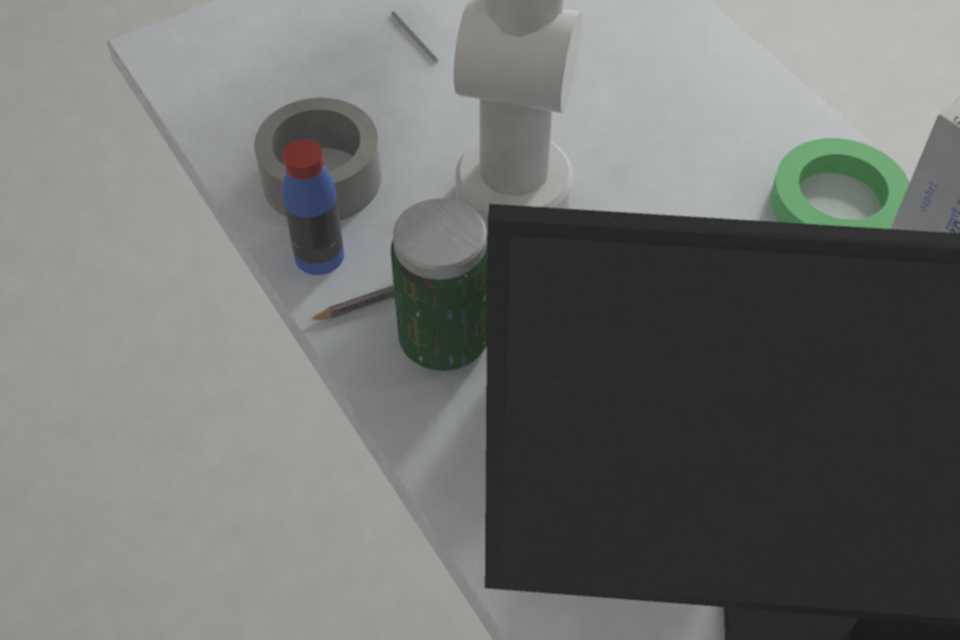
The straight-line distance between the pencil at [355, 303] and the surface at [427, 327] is 10 cm.
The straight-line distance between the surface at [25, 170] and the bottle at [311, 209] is 162 cm.
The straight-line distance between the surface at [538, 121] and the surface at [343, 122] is 20 cm.
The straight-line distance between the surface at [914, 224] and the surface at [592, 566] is 41 cm.
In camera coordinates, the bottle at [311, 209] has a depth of 95 cm.
